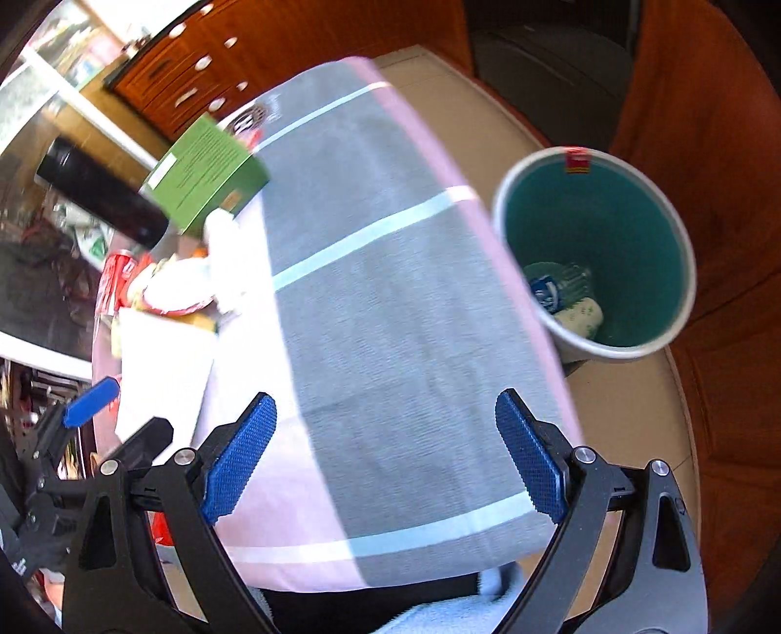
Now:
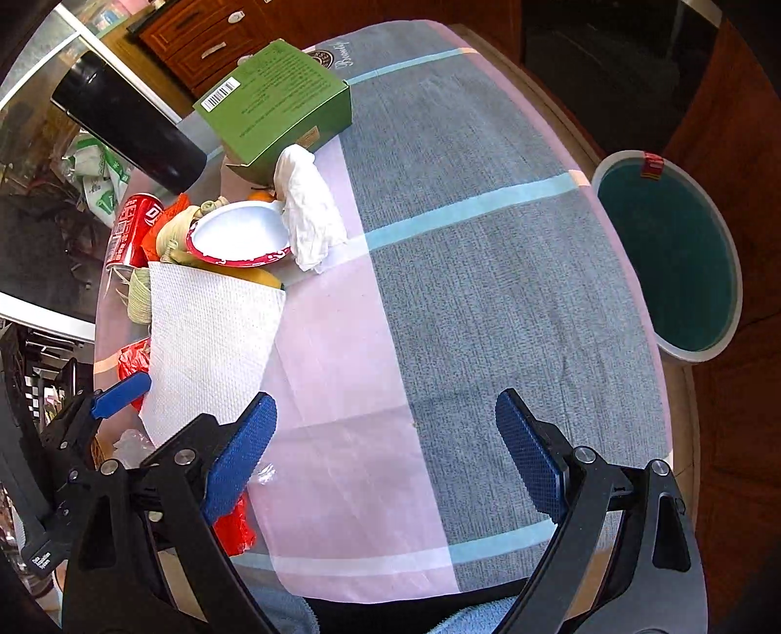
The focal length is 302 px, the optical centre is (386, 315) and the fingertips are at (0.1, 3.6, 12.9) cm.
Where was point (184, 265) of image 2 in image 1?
[145, 313]
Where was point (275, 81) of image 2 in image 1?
[198, 157]
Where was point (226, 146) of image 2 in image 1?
[170, 215]
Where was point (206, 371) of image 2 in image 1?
[161, 397]
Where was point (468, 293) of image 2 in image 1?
[345, 319]
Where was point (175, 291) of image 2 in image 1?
[137, 335]
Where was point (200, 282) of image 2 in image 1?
[154, 327]
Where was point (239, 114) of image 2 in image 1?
[175, 189]
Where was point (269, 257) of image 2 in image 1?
[197, 305]
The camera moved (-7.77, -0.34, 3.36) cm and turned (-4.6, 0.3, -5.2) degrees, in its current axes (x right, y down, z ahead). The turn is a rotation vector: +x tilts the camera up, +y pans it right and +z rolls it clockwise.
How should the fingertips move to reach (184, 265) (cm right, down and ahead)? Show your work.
In image 1: (145, 313)
Lens distortion: too large to triangulate
Estimated depth ≈ 17.0 cm
Right of the camera ≈ -13.8 cm
Down from the camera ≈ -3.4 cm
Offset = (right, down, depth) − fingertips = (-13.8, -3.4, 17.0) − (0.1, 3.6, 12.9) = (-13.9, -7.0, 4.1) cm
Between the fingers? no
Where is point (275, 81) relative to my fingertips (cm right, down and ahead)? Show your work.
In image 1: (198, 157)
Lens distortion: too large to triangulate
Estimated depth ≈ 16.5 cm
Right of the camera ≈ -8.4 cm
Down from the camera ≈ -17.7 cm
Offset = (right, down, depth) − fingertips = (-8.4, -17.7, 16.5) − (0.1, 3.6, 12.9) = (-8.5, -21.3, 3.6) cm
Between the fingers? no
